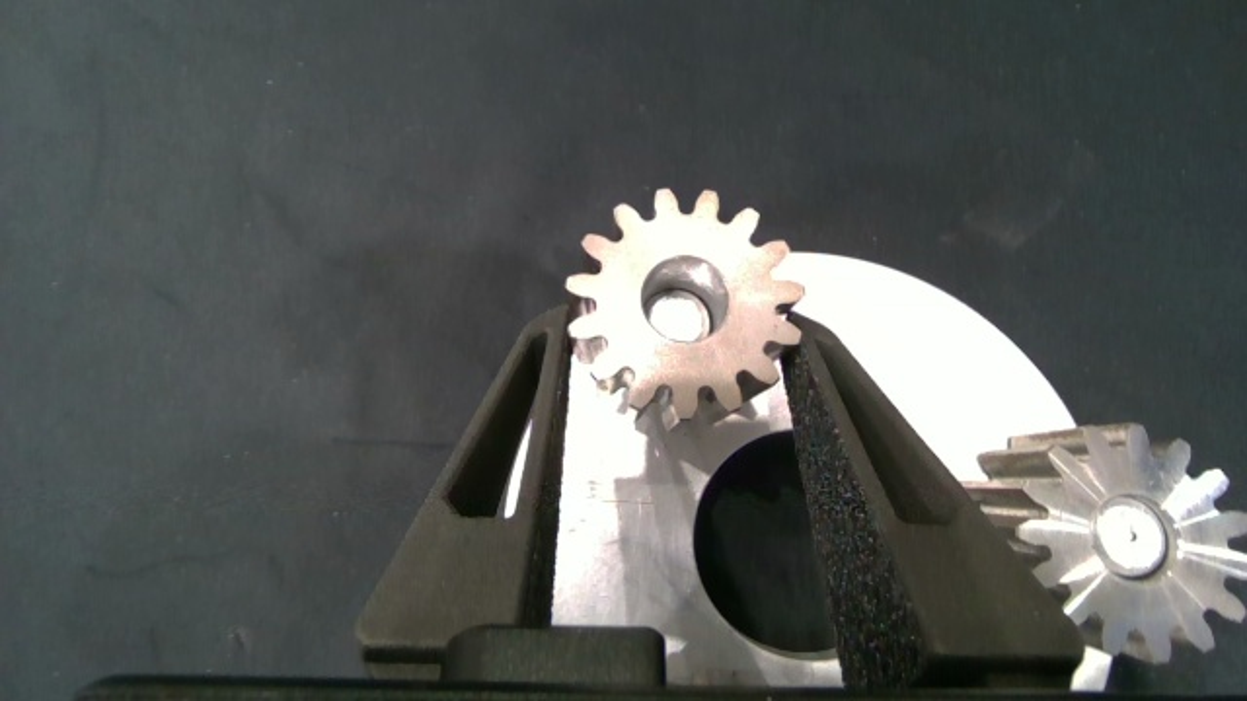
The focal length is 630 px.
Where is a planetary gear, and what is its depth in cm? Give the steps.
Location: (686, 271)
Edge pixels: (580, 299), (787, 308)
Size in pixels = √((787 − 580)² + (308 − 299)²) = 207 px
Actual size ≈ 3.5 cm
Depth = focal length × actual size / size in pixels = 630 × 3.5 / 207 = 10.7 cm
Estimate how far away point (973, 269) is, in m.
0.161
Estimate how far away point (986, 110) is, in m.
0.171
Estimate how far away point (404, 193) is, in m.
0.170
